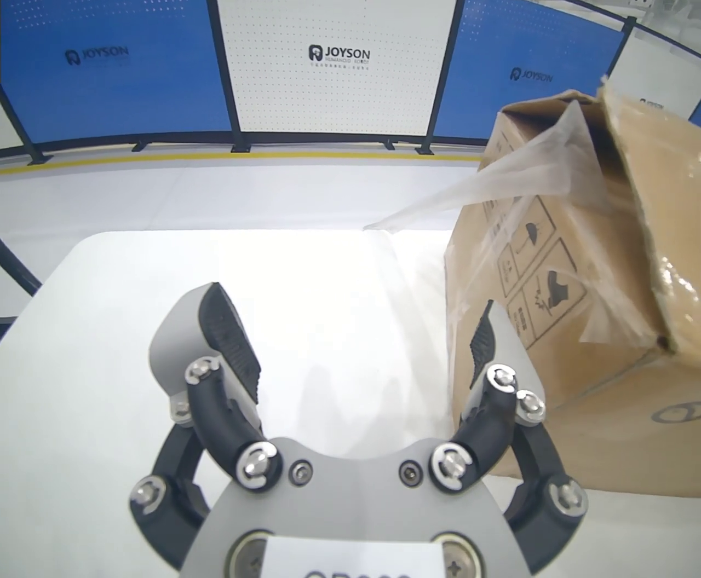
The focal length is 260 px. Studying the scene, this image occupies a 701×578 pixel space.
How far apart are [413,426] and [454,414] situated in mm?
34

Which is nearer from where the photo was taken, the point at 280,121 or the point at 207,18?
the point at 207,18

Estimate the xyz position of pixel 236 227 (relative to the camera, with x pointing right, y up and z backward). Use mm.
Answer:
(-622, 322, -1335)

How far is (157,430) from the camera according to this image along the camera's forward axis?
0.181m

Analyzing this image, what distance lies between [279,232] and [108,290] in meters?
0.192

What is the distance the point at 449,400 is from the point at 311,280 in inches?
7.01

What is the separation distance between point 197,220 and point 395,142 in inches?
64.45

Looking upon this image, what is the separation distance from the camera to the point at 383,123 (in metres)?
2.004

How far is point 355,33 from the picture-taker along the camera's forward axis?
1.558 meters

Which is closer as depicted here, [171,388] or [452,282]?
[171,388]

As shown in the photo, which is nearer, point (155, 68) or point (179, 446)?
point (179, 446)

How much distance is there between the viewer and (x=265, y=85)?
168.6 cm

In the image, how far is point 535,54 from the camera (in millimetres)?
1766

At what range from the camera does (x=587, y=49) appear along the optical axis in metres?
1.736

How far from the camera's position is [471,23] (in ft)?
5.238

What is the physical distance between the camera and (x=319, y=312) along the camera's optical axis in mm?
261

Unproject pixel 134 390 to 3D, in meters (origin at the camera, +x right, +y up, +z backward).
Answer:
(-0.176, -0.080, -0.197)
